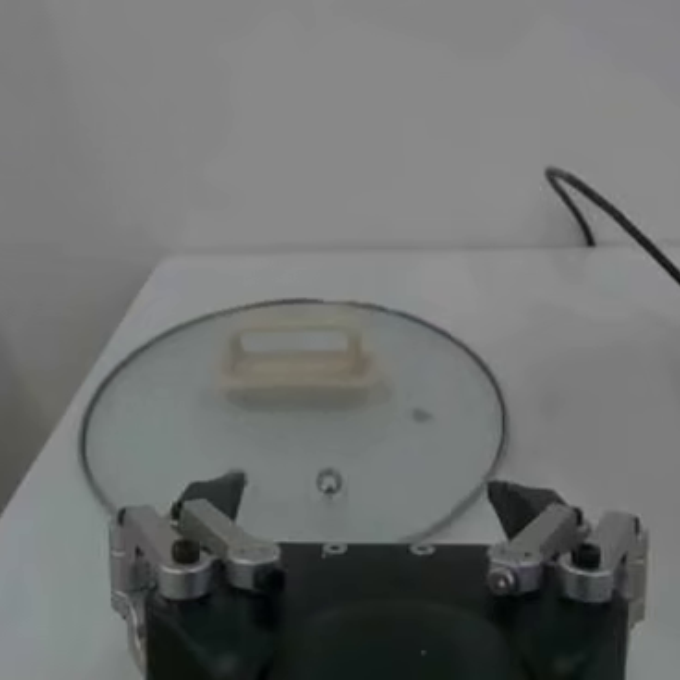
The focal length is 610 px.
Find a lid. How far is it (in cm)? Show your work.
Position in the image: (329, 398)
Edge pixels: (89, 408), (504, 431)
Span in the image = sqrt((504 - 89)^2 + (431 - 408)^2) = 416 px
Physical span: about 28.0 cm
Depth = focal length * physical span / span in the image = 610 * 28.0 / 416 = 41.1 cm
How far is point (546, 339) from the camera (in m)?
0.492
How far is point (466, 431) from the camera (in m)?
0.393
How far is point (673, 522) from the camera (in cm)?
33.4
